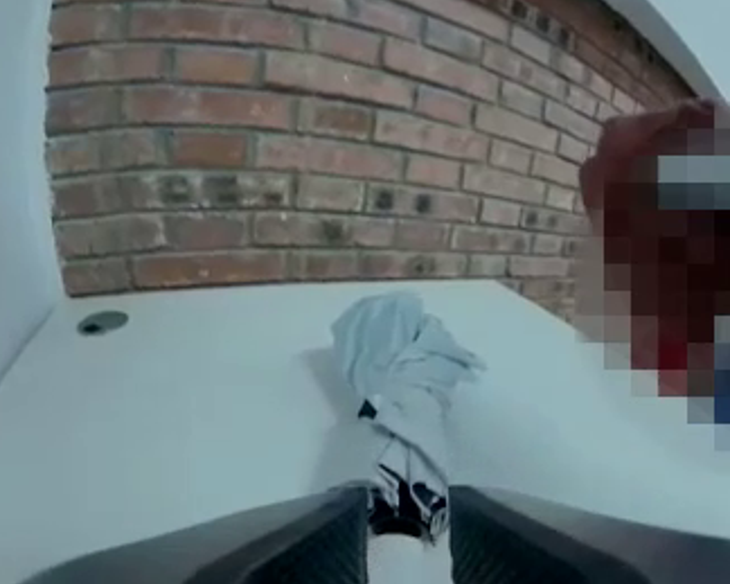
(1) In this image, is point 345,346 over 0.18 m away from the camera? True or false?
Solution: True
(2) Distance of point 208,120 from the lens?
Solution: 0.452 m
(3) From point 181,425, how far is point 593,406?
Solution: 0.437 m
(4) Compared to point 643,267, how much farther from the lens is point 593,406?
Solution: 0.179 m
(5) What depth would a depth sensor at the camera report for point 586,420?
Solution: 0.311 m
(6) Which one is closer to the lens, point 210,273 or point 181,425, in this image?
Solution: Point 181,425
